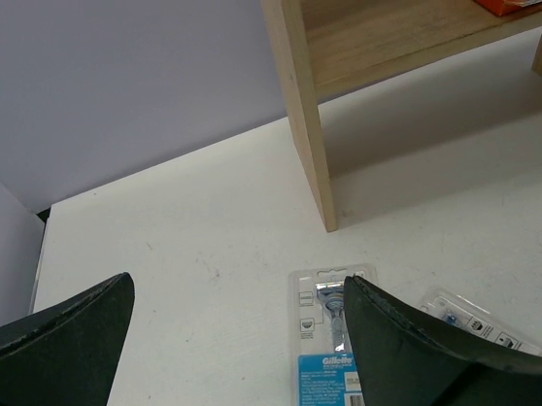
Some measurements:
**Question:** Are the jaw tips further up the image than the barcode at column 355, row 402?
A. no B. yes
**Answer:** B

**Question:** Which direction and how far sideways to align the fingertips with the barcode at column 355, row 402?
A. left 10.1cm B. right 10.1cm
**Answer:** B

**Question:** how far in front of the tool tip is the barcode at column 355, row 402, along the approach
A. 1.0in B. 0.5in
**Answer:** A

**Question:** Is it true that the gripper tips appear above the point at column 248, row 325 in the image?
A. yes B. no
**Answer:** A

